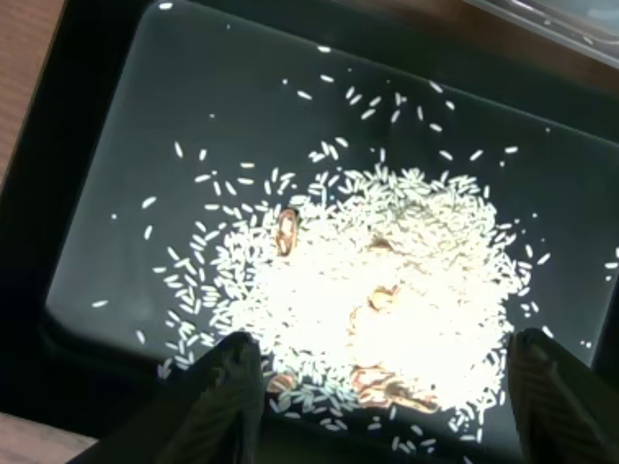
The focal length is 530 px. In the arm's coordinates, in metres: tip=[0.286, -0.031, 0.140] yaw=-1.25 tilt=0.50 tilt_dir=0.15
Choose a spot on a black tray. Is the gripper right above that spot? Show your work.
Black tray: pixel (185, 54)
Going straight down, the gripper lands at: (346, 258)
Error right in the image ≈ -0.073 m
Error up in the image ≈ 0.091 m
Image right, in the arm's axes = (cos(yaw), sin(yaw)) = (cos(-1.25), sin(-1.25)) = (0.315, -0.949)
Image up, in the arm's axes = (-sin(yaw), cos(yaw)) = (0.949, 0.315)
Move = error right * image right + error up * image up = -0.073 * (0.315, -0.949) + 0.091 * (0.949, 0.315) = (0.063, 0.098) m
New position = tip + move = (0.286, -0.031) + (0.063, 0.098) = (0.349, 0.067) m
Distance to move = sqrt(0.063^2 + 0.098^2) = 0.117 m
Lined up (within 0.02 m)? 0.117 >= 0.02, so no
